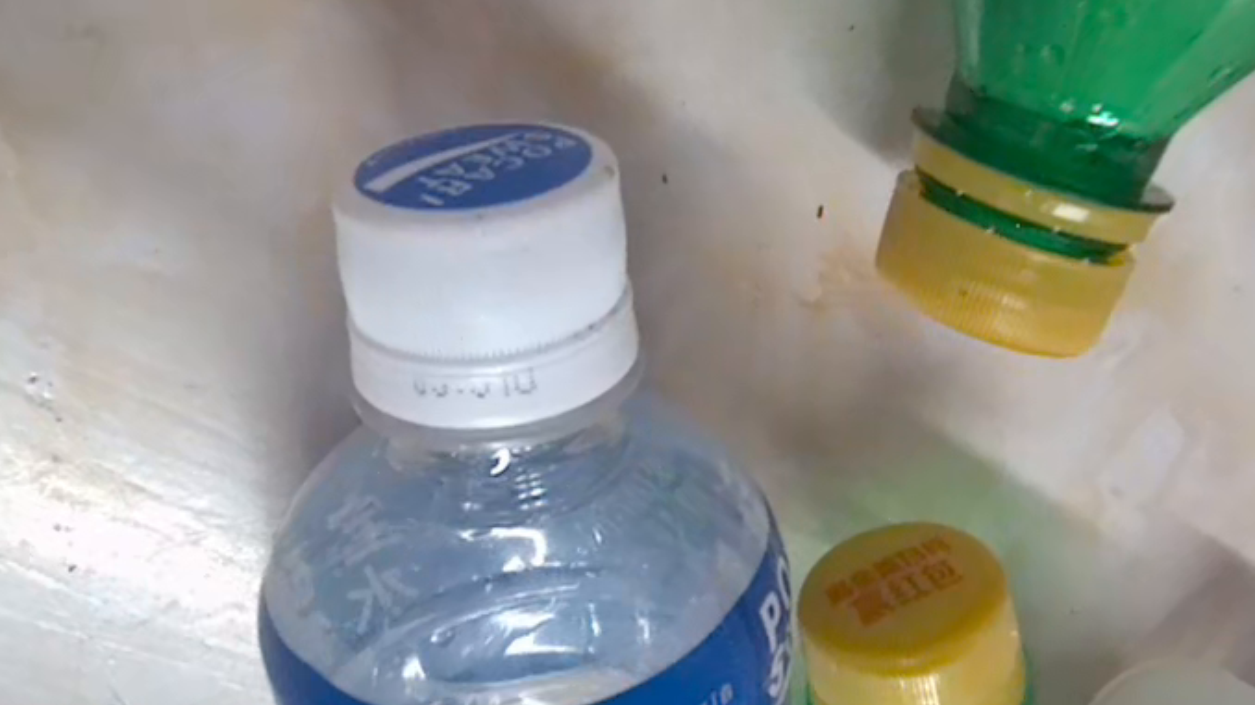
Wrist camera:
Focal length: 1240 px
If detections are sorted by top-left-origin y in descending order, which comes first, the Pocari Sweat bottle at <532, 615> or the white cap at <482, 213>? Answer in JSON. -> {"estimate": "the Pocari Sweat bottle"}
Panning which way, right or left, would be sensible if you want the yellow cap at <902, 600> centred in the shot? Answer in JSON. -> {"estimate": "right"}
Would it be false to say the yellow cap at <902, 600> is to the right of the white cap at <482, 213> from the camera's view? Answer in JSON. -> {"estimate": "no"}
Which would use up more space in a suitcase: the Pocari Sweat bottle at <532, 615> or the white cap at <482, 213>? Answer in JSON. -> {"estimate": "the Pocari Sweat bottle"}
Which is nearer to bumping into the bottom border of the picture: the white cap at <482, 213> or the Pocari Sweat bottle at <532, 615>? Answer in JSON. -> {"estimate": "the Pocari Sweat bottle"}
